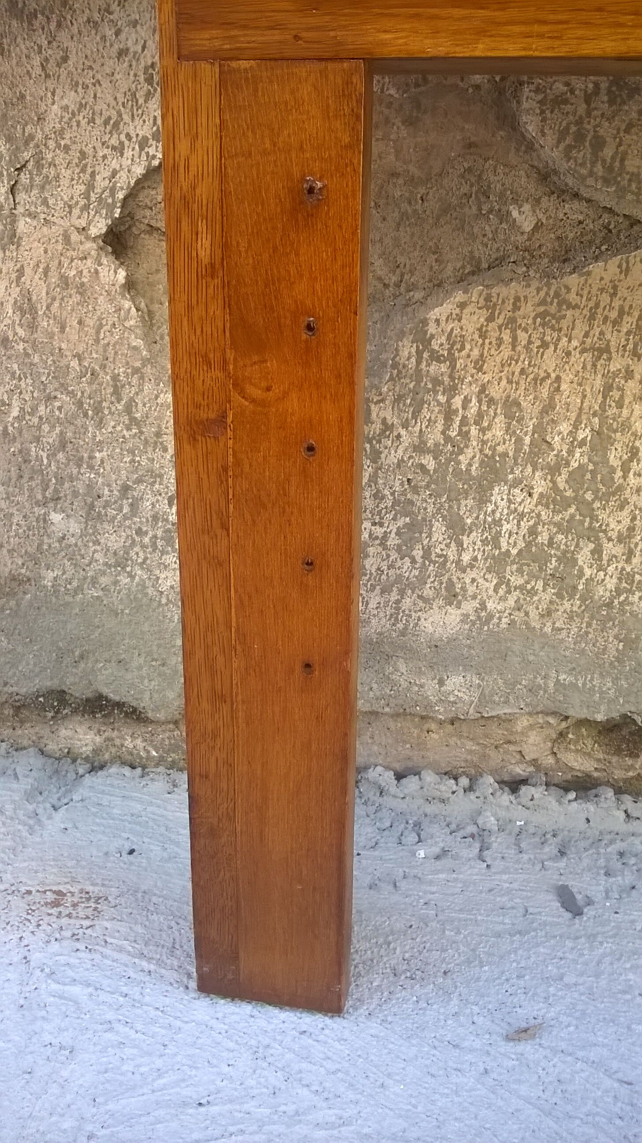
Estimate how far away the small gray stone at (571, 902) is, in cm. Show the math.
Edge pixels: (559, 884), (578, 916)
True size ≈ 2.4 cm
Apparent size = √((578 − 559)² + (916 − 884)²) = 37 px
Focal length ≈ 1000 px
Distance from the camera = focal length × true size / apparent size = 1000 × 2.4 / 37 = 64.9 cm
